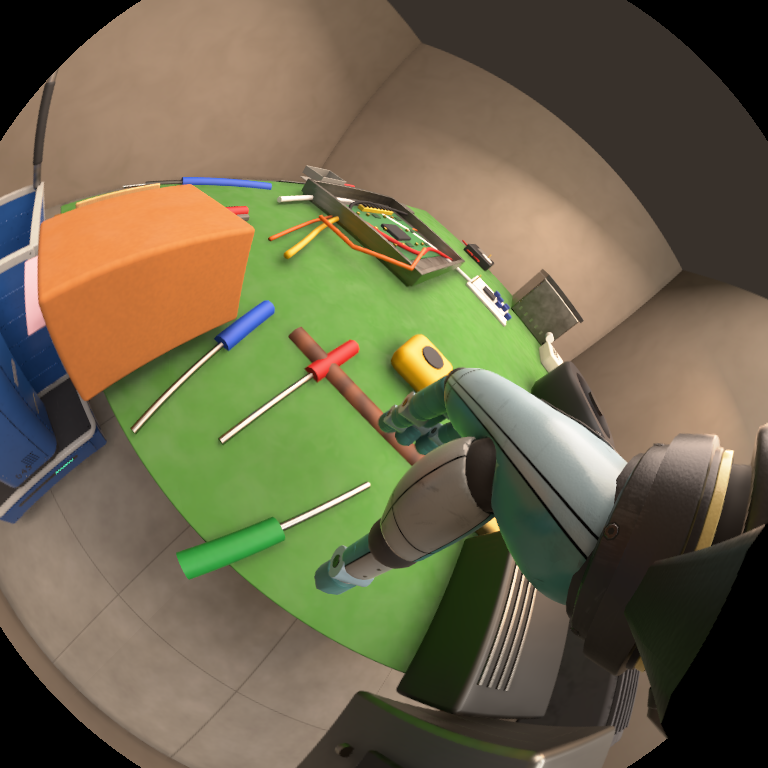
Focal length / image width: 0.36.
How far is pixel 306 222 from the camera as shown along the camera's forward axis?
600 millimetres

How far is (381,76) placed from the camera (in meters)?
1.740

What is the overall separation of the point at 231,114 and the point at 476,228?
2.705 m

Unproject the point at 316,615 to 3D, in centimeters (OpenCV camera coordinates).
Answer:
(-6.9, 23.8, 20.4)

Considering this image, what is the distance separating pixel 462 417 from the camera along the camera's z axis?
108mm

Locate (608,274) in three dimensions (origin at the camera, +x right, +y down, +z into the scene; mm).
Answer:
(2327, -1135, 2003)

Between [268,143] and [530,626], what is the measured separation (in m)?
3.559

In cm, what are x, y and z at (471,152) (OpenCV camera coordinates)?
(92.0, -243.4, 204.8)

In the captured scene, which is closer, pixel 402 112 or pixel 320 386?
pixel 320 386

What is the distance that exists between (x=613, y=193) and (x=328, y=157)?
3405 mm

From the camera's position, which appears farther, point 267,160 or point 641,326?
point 267,160

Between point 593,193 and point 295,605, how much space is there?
3384 millimetres

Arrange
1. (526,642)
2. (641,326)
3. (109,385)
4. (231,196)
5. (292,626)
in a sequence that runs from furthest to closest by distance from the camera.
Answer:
(641,326), (292,626), (231,196), (526,642), (109,385)

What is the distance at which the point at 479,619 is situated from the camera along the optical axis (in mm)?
213

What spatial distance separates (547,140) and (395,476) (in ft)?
10.817

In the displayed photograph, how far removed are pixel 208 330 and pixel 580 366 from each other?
3.089 m

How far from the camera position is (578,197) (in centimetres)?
179.0

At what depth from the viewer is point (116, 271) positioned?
4.83 inches

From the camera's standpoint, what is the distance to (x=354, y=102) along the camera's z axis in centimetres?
199.3

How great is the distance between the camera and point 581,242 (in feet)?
6.593

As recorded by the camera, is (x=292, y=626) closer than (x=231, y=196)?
No

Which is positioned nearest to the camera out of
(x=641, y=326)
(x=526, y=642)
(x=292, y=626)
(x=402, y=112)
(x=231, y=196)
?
(x=526, y=642)

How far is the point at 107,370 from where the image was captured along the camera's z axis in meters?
0.164
